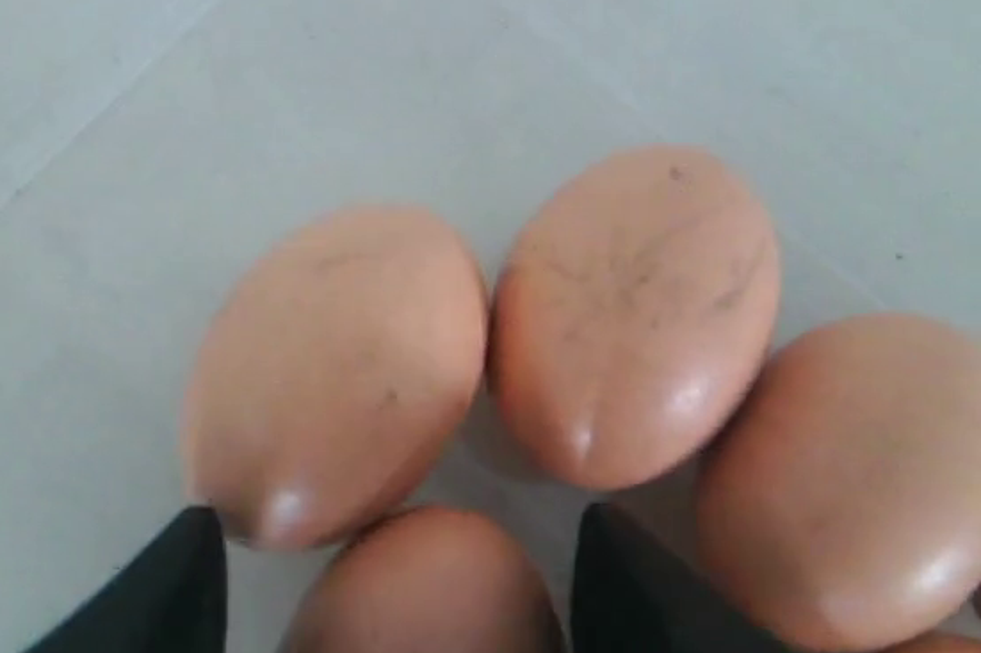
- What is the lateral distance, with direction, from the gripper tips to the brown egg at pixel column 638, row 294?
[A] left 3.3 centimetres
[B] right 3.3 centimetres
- B
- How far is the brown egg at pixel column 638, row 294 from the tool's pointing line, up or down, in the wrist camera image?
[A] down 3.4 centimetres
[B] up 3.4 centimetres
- B
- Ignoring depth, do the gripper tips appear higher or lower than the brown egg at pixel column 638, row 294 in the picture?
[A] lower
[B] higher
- A
